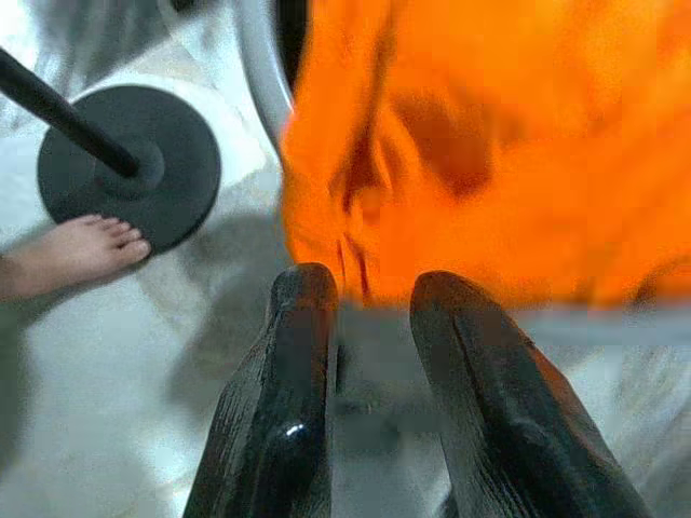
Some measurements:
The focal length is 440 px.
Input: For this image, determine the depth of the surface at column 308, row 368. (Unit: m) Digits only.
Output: 0.063
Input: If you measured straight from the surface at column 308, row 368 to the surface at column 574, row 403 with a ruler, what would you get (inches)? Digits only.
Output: 1.5
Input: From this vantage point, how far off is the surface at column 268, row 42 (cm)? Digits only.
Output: 16.0
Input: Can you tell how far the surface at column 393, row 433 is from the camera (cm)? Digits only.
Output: 69.2
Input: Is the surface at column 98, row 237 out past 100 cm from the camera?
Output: no
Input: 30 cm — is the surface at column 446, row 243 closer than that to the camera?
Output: yes
